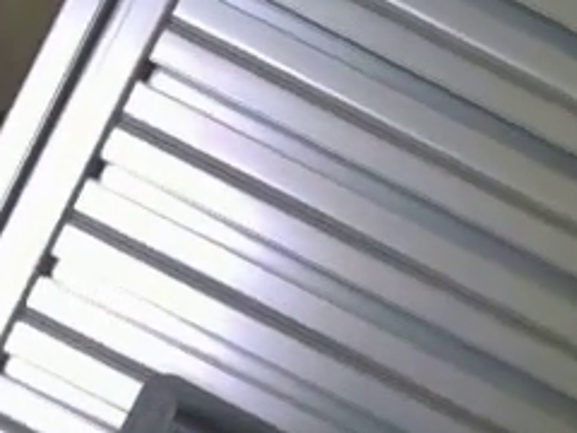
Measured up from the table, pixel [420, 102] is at 0 cm.
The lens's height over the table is 35 cm.
